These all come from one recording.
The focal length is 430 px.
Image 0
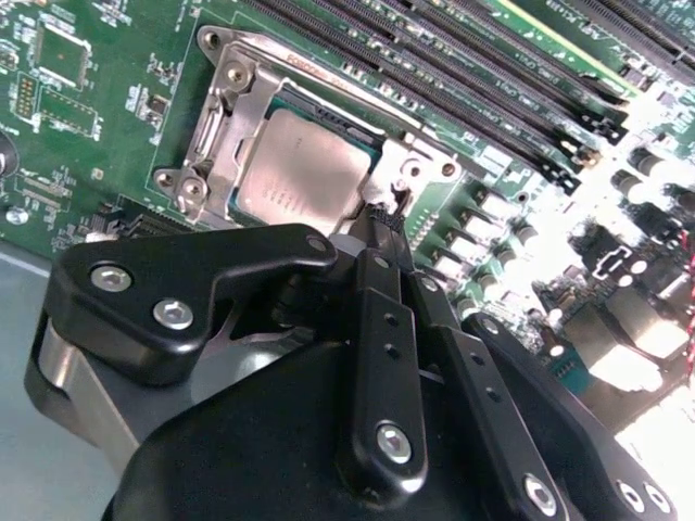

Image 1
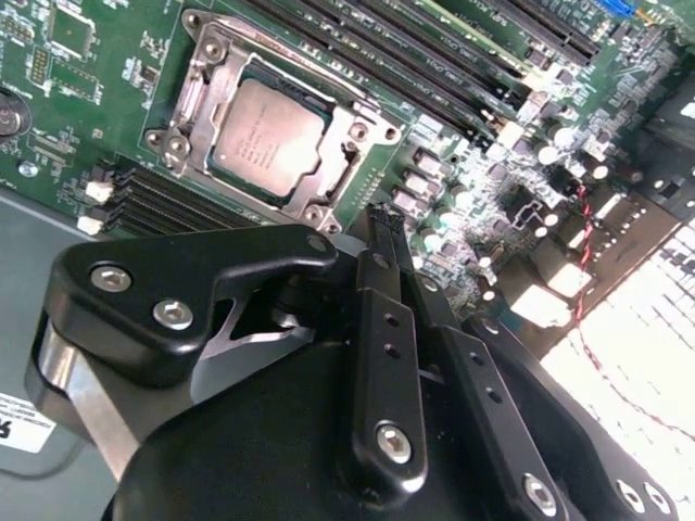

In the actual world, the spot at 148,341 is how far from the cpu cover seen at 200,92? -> 14.8 centimetres.
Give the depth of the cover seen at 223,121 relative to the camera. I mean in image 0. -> 15.0 centimetres.
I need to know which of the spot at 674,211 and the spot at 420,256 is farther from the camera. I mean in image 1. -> The spot at 420,256.
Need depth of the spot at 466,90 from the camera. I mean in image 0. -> 14.5 centimetres.
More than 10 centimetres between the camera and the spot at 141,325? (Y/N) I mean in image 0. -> N.
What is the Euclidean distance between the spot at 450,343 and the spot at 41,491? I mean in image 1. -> 13.4 centimetres.
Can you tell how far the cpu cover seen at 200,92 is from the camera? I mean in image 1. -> 18.3 centimetres.
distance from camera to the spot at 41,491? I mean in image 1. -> 13.2 centimetres.
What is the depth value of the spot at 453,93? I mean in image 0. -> 14.6 centimetres.
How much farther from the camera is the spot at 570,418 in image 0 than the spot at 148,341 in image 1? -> 2.7 centimetres.
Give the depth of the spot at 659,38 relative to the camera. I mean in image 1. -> 17.1 centimetres.
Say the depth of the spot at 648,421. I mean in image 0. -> 17.2 centimetres.
